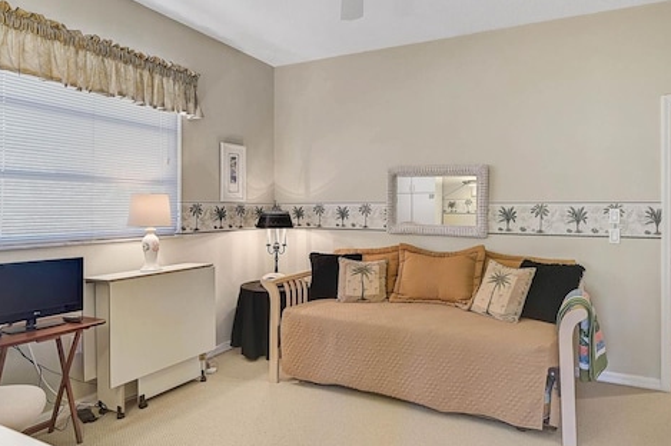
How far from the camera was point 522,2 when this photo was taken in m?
3.03

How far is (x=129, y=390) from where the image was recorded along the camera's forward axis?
3077 mm

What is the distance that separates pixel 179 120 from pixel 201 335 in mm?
1704

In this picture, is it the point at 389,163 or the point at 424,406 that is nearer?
the point at 424,406

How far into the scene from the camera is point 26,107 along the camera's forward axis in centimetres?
278

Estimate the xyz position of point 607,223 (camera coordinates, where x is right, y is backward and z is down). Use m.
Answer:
(2.06, -3.15, 0.01)

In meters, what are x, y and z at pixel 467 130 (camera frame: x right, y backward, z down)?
(1.14, -3.71, -0.80)

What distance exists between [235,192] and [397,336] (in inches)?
84.0

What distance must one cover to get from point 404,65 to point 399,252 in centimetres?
172

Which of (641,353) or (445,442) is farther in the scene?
(641,353)

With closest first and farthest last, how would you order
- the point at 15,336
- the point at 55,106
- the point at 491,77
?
the point at 15,336
the point at 55,106
the point at 491,77

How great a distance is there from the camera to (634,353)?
3093 mm

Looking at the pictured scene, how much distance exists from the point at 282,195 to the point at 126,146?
1692mm

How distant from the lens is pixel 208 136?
3947 millimetres

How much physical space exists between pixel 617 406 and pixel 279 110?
392cm

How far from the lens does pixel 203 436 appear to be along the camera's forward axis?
104 inches

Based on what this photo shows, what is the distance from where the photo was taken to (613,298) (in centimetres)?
315

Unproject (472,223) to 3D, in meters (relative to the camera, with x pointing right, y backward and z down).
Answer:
(1.19, -3.70, 0.00)

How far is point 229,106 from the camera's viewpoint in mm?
4177

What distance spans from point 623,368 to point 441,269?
1.53 metres

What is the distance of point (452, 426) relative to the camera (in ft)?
8.70

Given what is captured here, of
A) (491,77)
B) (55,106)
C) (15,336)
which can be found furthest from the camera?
(491,77)

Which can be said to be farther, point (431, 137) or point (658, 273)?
point (431, 137)
